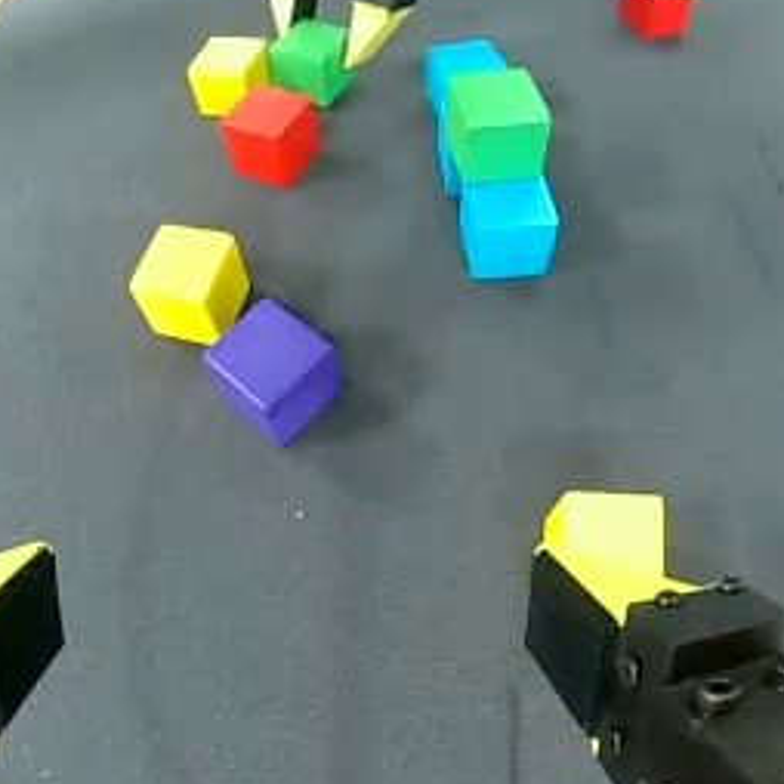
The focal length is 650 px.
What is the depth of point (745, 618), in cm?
6.1
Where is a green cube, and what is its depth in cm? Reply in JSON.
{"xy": [498, 118], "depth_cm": 20.4}
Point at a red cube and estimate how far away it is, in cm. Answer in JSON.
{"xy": [273, 134], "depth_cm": 25.6}
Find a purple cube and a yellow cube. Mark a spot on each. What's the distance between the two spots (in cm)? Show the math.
Purple cube: pixel (273, 362), depth ≈ 19.8 cm
Yellow cube: pixel (189, 285), depth ≈ 21.7 cm
Gap in the image plane ≈ 3.8 cm
Depth gap = 21.7 − 19.8 = 1.9 cm
Distance = √(gap in the image plane² + depth gap²) = √(3.8² + 1.9²) = 4.2 cm
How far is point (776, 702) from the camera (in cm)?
4.9
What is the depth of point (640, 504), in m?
0.16
